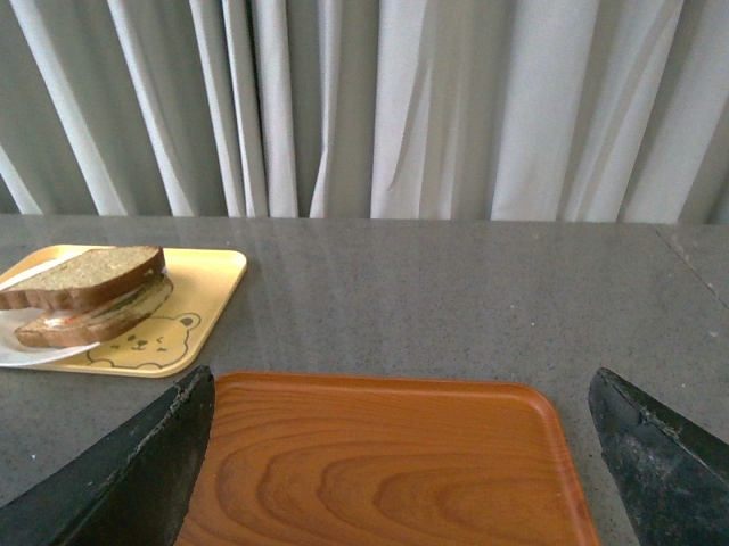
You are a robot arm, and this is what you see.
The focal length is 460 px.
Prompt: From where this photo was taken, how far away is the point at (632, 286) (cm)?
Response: 54

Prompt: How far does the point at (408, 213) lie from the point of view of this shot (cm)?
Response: 68

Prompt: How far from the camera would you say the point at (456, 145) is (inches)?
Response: 25

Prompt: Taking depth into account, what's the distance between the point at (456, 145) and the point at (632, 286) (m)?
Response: 0.29

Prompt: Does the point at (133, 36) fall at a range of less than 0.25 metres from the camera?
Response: No

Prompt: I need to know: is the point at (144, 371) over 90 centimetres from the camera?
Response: No

